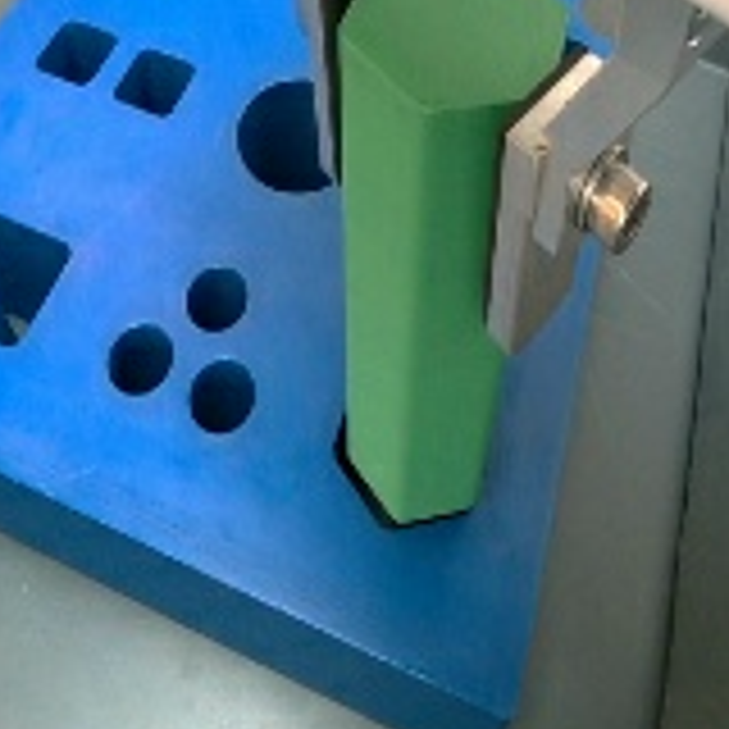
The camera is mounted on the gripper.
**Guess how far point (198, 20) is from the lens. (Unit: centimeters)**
27.4 cm

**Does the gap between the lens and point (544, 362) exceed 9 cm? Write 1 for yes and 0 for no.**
1

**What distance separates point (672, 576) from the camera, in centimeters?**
23.7 cm

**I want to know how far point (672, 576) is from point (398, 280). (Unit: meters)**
0.154 m

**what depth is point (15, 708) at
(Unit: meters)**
0.218 m

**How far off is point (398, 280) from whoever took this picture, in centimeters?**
13.9 cm

